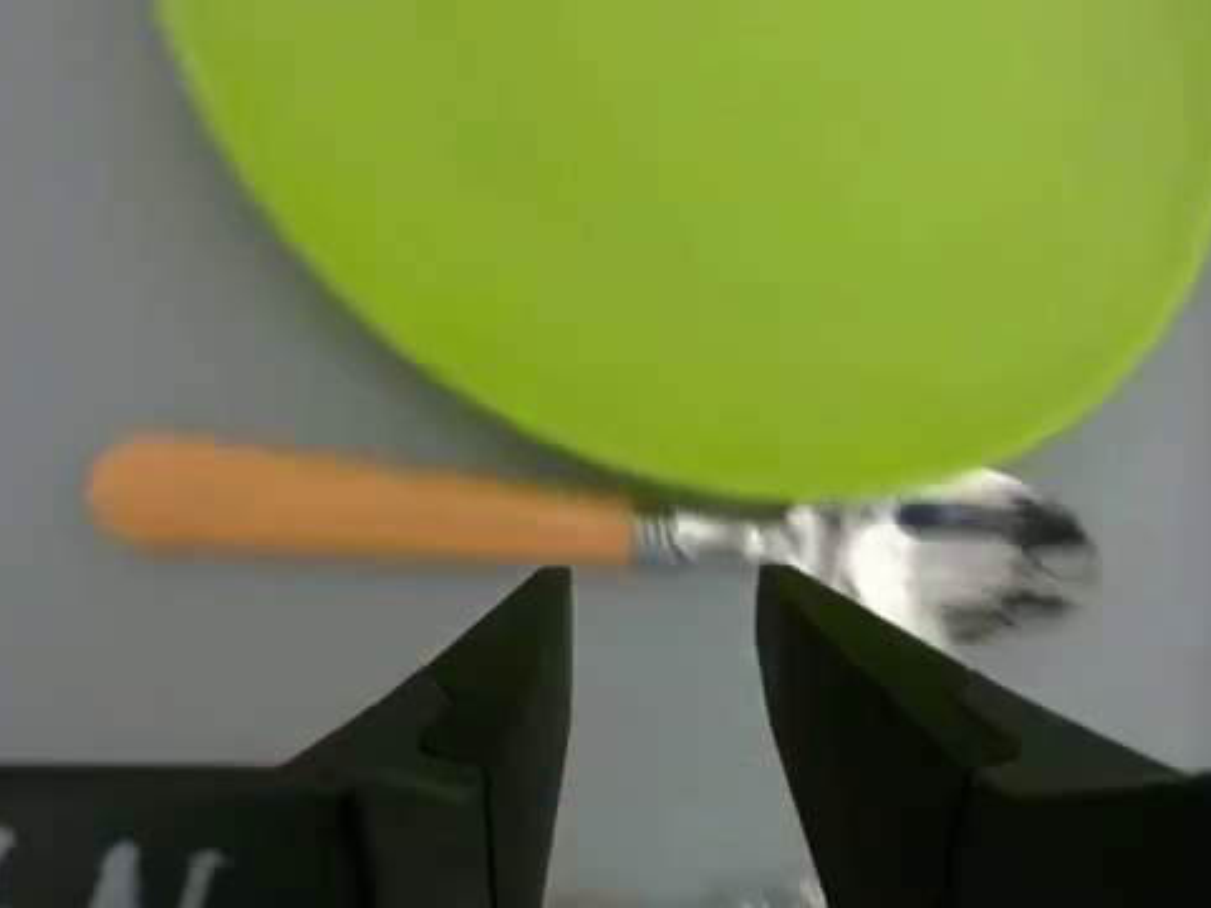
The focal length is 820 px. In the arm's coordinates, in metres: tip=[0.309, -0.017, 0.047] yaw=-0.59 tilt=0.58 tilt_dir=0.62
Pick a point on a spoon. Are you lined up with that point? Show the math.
Spoon: pixel (962, 556)
Where the gripper would land: (569, 601)
Offset right in the picture ≈ 0.092 m
Offset up in the picture ≈ 0.011 m
Picture right, in the arm's axes = (cos(yaw), sin(yaw)) = (cos(-0.59), sin(-0.59)) = (0.831, -0.556)
Picture up, in the arm's axes = (-sin(yaw), cos(yaw)) = (0.556, 0.831)
Move = offset right · picture right + offset up · picture up = 0.092 · (0.831, -0.556) + 0.011 · (0.556, 0.831) = (0.083, -0.042) m
Target = tip + move = (0.309, -0.017) + (0.083, -0.042) = (0.392, -0.059) m
Length of the move = √(0.083² + (-0.042)²) = 0.093 m
Lined up (within 0.02 m)? 0.093 ≥ 0.02, so no
